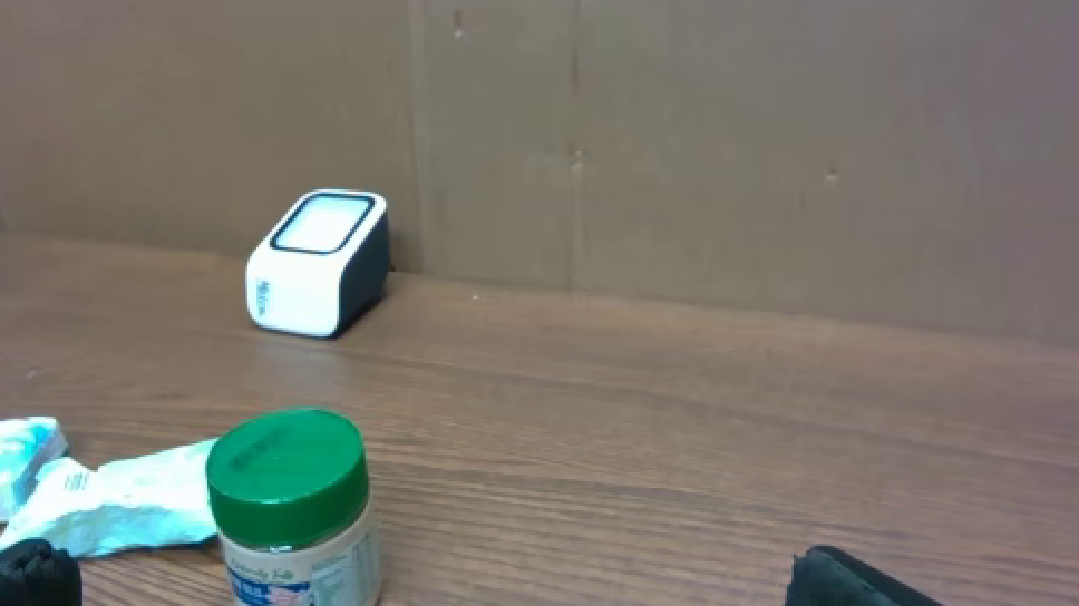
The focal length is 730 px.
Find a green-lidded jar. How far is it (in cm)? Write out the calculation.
Location: (286, 466)
Endpoints: (223, 540), (371, 517)
Span in pixels = √((371 − 223)² + (540 − 517)²) = 150 px
True span ≈ 5.9 cm
Distance = focal length × true span / span in pixels = 730 × 5.9 / 150 = 28.7 cm
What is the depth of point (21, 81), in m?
0.85
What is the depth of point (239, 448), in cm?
30.6
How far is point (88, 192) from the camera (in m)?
0.88
